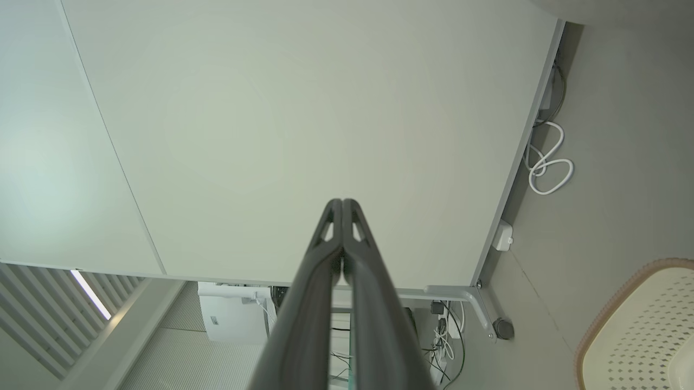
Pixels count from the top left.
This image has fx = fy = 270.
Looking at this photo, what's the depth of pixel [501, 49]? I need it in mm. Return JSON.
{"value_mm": 600}

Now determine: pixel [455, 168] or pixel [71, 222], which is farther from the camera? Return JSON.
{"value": "pixel [71, 222]"}

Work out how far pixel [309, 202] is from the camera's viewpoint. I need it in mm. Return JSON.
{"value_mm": 834}

